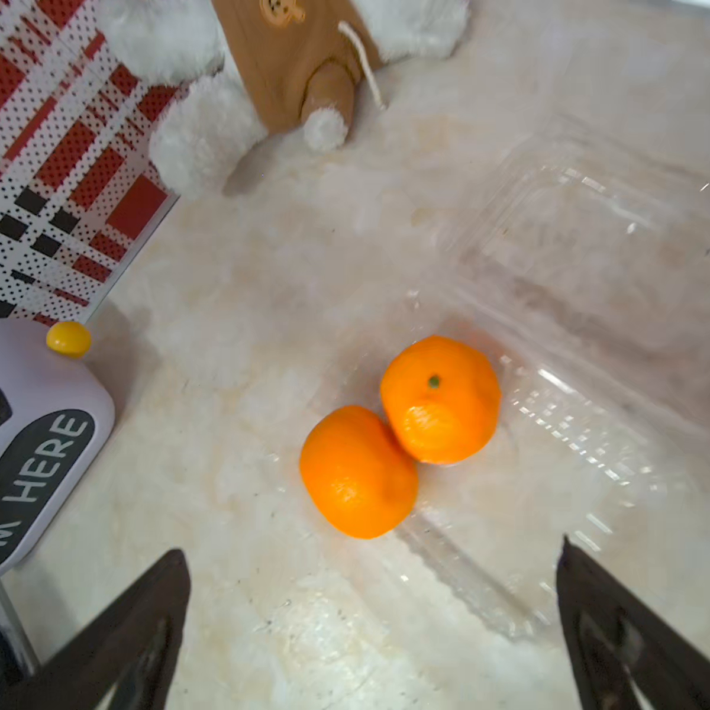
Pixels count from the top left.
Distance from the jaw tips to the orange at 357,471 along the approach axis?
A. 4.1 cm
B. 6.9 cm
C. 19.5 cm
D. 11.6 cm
D
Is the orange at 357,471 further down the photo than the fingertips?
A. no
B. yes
A
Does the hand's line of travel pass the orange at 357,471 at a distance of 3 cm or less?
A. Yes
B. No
B
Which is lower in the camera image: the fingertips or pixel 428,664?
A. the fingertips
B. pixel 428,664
B
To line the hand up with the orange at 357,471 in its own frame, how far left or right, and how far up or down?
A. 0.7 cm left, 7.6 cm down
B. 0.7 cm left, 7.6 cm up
A
